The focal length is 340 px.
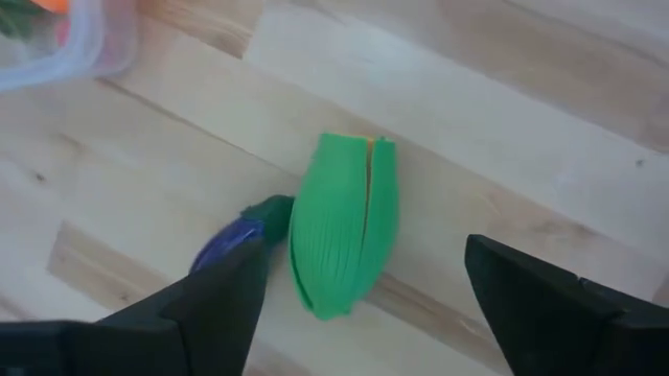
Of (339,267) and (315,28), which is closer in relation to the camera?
(339,267)

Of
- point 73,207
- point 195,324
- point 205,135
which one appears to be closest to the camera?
point 195,324

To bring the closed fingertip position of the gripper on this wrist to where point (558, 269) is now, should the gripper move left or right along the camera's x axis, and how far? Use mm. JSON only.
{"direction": "right", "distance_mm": 42}

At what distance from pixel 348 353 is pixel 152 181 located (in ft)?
0.500

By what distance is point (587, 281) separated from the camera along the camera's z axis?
0.071m

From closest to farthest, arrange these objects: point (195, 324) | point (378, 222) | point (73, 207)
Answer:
point (195, 324) < point (378, 222) < point (73, 207)

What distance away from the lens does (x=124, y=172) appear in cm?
20.5

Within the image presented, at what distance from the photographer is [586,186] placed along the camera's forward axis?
161 millimetres

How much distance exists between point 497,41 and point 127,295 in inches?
10.06

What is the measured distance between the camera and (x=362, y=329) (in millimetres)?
187

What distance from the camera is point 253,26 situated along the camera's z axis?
183 mm

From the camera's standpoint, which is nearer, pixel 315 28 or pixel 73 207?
pixel 315 28

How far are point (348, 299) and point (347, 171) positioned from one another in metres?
0.057

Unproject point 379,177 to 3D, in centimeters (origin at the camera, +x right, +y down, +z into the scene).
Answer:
(1.8, -0.5, 14.0)

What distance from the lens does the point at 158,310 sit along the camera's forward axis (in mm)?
61

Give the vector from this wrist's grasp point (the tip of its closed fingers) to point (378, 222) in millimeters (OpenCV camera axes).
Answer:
(7, -5, 33)

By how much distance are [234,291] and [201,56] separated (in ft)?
0.517

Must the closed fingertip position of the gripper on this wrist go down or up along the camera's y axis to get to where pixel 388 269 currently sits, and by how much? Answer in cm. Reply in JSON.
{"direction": "down", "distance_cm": 2.4}

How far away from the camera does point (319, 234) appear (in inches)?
5.72

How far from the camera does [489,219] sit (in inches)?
6.68

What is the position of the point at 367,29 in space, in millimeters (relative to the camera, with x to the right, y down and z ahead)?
(16, -82, 172)

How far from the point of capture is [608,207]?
16.0cm

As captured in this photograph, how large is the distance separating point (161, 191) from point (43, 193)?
3.40 inches

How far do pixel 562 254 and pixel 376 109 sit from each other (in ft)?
0.382

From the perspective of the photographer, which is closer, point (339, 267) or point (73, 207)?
point (339, 267)

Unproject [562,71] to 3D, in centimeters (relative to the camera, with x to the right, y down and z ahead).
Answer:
(10.6, -5.6, 15.8)

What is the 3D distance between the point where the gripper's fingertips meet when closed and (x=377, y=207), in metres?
0.034
